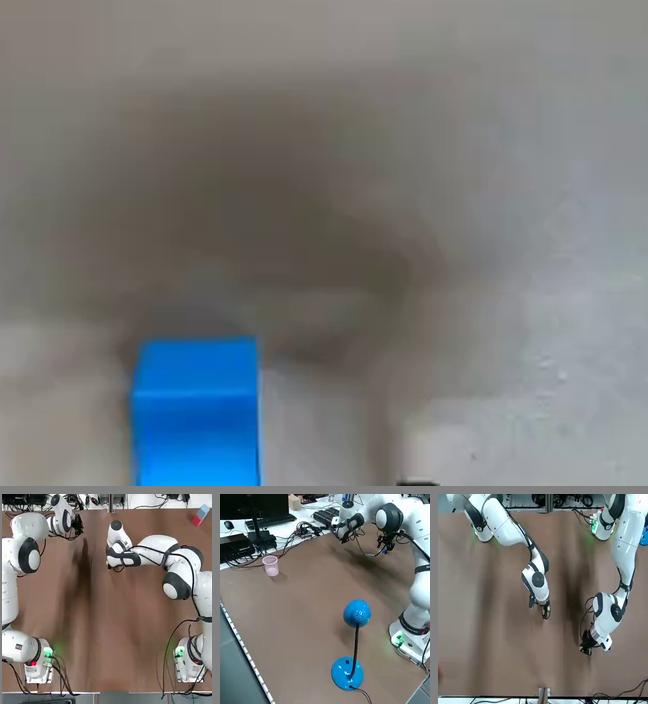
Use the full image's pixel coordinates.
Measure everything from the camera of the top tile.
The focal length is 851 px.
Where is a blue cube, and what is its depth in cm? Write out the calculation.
Position in the image: (198, 426)
Edges: (134, 420), (256, 420)
Span in pixels = 256 − 134 = 122 px
Physical span ≈ 1.9 cm
Distance = focal length × physical span ÷ span in pixels = 851 × 1.9 ÷ 122 = 13.3 cm
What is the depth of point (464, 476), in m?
0.154
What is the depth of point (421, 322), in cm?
14.8
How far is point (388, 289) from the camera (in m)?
0.147
